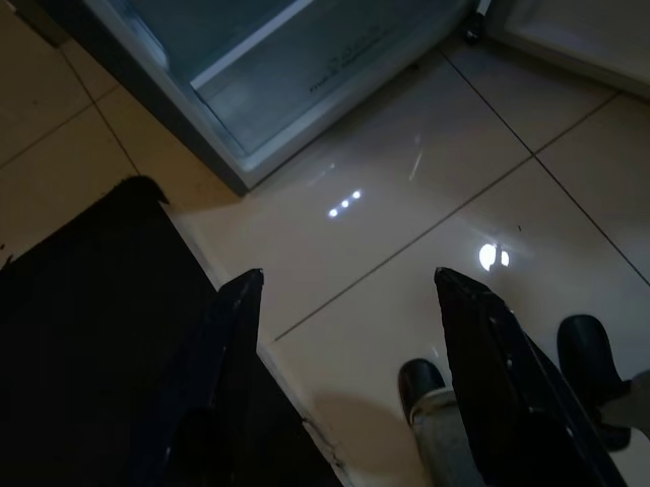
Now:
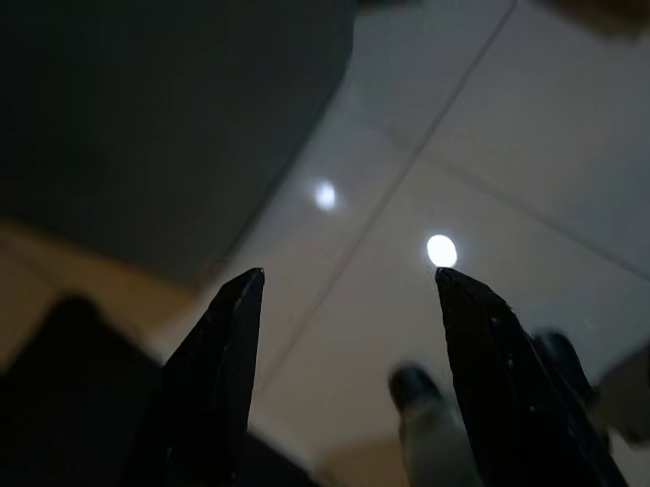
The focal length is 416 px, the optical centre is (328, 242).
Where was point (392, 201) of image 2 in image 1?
[498, 191]
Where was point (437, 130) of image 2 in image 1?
[577, 131]
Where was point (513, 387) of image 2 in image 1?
on the gripper
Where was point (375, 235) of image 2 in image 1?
[466, 220]
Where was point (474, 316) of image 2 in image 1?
on the gripper
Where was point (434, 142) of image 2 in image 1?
[568, 143]
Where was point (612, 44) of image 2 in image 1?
out of view
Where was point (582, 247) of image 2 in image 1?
out of view
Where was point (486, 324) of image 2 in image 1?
on the gripper
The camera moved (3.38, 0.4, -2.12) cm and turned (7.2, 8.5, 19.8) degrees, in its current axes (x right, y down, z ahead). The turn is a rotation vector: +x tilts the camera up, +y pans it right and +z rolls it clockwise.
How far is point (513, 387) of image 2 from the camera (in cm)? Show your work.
In image 1: it moves with the camera, so can't triangulate
Depth ≈ 7.0 cm
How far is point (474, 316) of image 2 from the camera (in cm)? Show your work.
In image 1: it moves with the camera, so can't triangulate
Depth ≈ 8.8 cm
